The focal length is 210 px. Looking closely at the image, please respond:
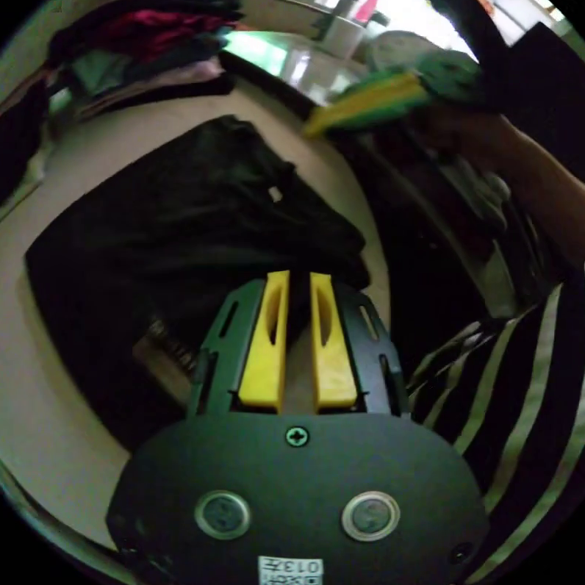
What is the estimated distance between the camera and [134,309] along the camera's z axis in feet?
0.53

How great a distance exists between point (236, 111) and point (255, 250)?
11.73 inches

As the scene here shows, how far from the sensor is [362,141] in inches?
11.42

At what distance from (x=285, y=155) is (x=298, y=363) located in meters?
0.32

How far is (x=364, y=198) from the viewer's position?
1.096 feet

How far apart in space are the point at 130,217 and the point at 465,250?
0.56 metres

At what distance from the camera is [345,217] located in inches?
12.24

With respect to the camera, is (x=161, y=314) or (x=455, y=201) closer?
(x=161, y=314)

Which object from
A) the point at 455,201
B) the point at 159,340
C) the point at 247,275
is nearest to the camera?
the point at 159,340

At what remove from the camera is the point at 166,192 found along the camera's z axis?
19.5cm

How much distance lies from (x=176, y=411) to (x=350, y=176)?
0.43 meters

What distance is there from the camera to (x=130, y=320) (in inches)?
6.23

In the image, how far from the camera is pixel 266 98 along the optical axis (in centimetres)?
31.2

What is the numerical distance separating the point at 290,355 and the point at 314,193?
0.23m

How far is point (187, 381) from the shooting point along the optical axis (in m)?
0.17

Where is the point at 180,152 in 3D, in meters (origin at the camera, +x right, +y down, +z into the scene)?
(-0.151, -0.182, 0.211)

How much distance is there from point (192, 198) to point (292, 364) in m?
0.22

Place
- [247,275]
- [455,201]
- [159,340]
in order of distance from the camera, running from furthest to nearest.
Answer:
1. [455,201]
2. [247,275]
3. [159,340]

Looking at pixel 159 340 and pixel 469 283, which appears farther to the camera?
pixel 469 283

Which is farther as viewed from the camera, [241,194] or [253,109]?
[253,109]

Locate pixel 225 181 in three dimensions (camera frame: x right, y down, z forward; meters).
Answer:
(-0.084, -0.134, 0.224)

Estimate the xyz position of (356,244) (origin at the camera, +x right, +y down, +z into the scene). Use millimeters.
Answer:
(95, -72, 295)

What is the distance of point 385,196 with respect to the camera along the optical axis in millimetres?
338
